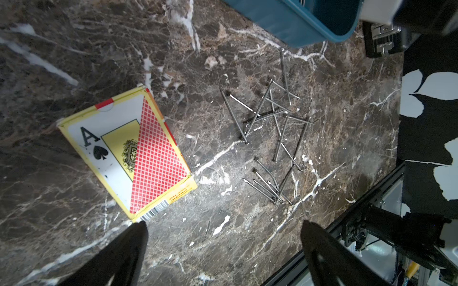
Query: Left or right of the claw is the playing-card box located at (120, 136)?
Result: left
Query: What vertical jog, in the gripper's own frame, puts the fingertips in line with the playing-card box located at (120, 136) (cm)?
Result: up 3.0cm
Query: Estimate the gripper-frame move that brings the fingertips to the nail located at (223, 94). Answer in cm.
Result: left 0.2cm; up 4.5cm; forward 13.3cm
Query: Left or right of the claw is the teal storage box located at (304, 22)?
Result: right
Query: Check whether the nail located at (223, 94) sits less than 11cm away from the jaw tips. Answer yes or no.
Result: no
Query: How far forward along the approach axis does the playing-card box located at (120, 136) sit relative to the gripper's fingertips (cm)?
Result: 5.7cm
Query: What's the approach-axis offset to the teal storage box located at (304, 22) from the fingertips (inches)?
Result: 5.5in
